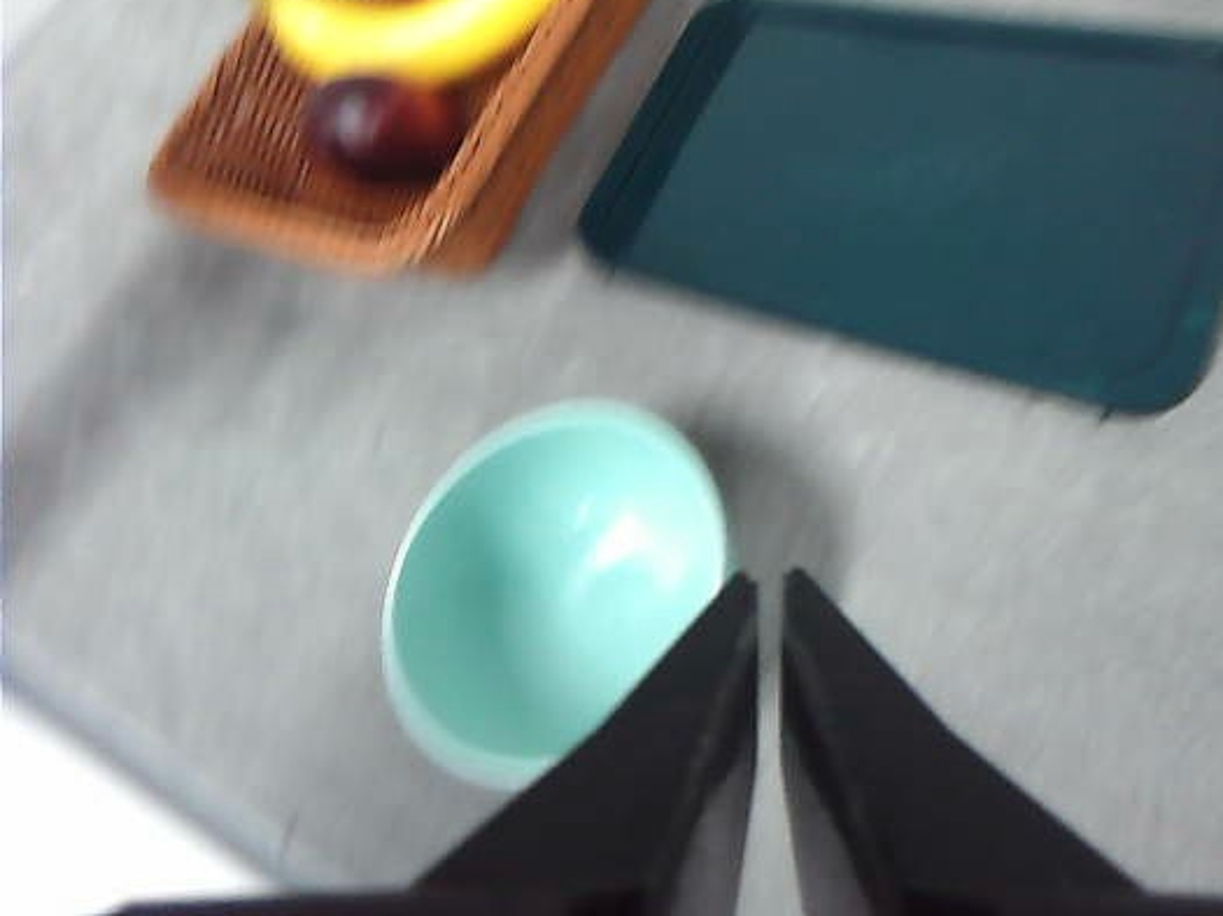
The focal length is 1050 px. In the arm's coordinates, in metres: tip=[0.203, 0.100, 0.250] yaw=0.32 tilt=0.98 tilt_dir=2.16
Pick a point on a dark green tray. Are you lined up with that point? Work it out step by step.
Dark green tray: at (1016, 203)
Where the gripper would land if lowered vertically: (1046, 849)
Gap right in the image ≈ 0.020 m (measured parallel to the ground, though from here the point appears left of the landing spot)
Gap up in the image ≈ 0.224 m
Image right, in the arm's axes = (cos(yaw), sin(yaw)) = (cos(0.32), sin(0.32)) = (0.949, 0.315)
Image up, in the arm's axes = (-sin(yaw), cos(yaw)) = (-0.315, 0.949)
Move = gap right × image right + gap up × image up = 0.020 × (0.949, 0.315) + 0.224 × (-0.315, 0.949) = (-0.052, 0.219) m
Goal = tip + move = (0.203, 0.100) + (-0.052, 0.219) = (0.151, 0.319) m
Distance to move = √((-0.052)² + 0.219²) = 0.225 m
Lined up (within 0.02 m)? 0.225 ≥ 0.02, so no
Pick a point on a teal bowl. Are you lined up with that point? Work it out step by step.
Teal bowl: at (567, 548)
Where the gripper would land if lowered vertically: (1046, 849)
Gap right in the image ≈ -0.157 m
Gap up in the image ≈ 0.102 m
Image right, in the arm's axes = (cos(yaw), sin(yaw)) = (cos(0.32), sin(0.32)) = (0.949, 0.315)
Image up, in the arm's axes = (-sin(yaw), cos(yaw)) = (-0.315, 0.949)
Move = gap right × image right + gap up × image up = -0.157 × (0.949, 0.315) + 0.102 × (-0.315, 0.949) = (-0.181, 0.047) m
Goal = tip + move = (0.203, 0.100) + (-0.181, 0.047) = (0.022, 0.147) m
Distance to move = √((-0.181)² + 0.047²) = 0.187 m
Lined up (within 0.02 m)? 0.187 ≥ 0.02, so no
